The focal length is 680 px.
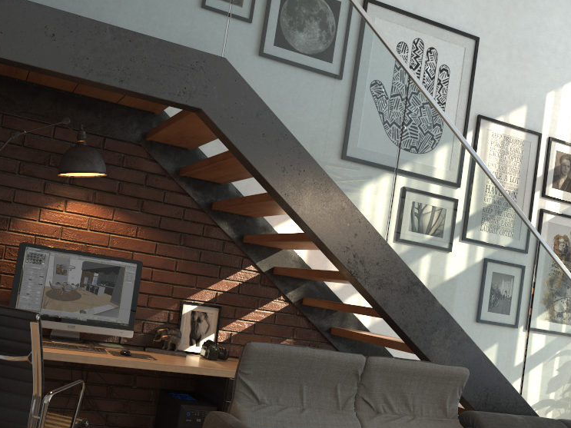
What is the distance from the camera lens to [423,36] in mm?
5191

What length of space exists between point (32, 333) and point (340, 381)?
1447 millimetres

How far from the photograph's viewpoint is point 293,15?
11.3 ft

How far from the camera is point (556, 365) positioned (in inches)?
162

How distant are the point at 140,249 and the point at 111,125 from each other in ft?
2.56

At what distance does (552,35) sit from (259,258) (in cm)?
320

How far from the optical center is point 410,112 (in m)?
3.72

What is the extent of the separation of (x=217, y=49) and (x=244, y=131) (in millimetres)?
411

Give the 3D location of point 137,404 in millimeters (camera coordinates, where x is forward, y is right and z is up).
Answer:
(4112, -907, -1171)

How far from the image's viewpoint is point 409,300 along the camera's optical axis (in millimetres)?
3615

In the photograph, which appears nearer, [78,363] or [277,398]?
[277,398]

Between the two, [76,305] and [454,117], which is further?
[454,117]

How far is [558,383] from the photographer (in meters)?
4.10

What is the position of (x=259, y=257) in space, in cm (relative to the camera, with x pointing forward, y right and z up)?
(455, -18, -29)

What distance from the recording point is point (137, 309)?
4.19 m

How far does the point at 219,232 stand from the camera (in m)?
4.45

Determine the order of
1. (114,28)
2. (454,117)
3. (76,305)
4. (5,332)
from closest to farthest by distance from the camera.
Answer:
(5,332), (114,28), (76,305), (454,117)

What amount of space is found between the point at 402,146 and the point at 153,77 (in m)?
1.39

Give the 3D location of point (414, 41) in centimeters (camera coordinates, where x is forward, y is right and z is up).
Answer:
(516, 95, 128)

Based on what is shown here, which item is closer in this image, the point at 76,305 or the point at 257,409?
the point at 257,409

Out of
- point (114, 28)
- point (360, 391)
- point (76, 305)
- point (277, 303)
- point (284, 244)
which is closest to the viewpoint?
point (114, 28)

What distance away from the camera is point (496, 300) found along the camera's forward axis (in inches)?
155

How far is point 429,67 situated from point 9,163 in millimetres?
3088
